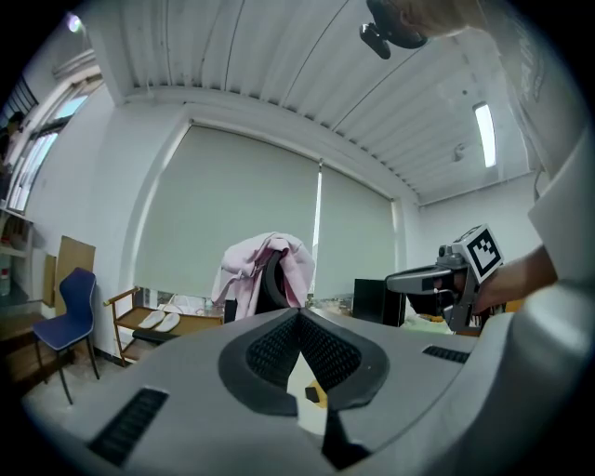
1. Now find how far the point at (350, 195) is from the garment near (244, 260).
2.02 m
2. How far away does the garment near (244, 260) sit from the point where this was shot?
0.40 m
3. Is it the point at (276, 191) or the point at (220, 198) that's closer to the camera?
The point at (220, 198)
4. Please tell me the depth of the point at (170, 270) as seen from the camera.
0.98 m
